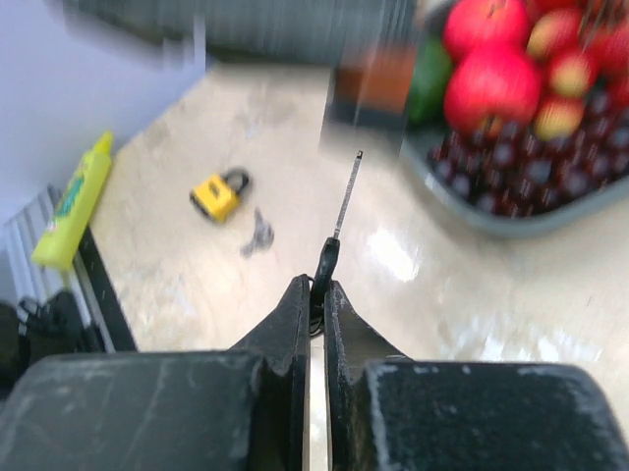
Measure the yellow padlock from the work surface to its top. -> Its top is 31 mm up.
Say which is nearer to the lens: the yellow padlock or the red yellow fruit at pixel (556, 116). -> Looks like the red yellow fruit.
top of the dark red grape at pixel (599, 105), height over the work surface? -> It reaches 38 mm.
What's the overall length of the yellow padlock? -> 71 mm end to end.
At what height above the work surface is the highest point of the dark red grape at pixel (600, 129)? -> It reaches 37 mm.
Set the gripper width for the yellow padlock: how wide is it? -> 46 mm wide.
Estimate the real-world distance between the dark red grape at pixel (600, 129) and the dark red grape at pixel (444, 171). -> Around 125 mm.
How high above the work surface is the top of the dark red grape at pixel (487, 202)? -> Its top is 49 mm up.
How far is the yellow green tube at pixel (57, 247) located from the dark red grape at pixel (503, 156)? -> roughly 518 mm
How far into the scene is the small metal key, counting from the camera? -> It's about 422 mm away.
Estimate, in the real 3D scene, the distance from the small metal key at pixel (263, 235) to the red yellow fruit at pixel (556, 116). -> Best guess: 297 mm.
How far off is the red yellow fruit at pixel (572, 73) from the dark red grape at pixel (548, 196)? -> Somewhere around 106 mm.
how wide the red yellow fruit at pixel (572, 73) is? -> About 38 mm.
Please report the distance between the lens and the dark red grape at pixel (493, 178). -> I'd estimate 305 mm.
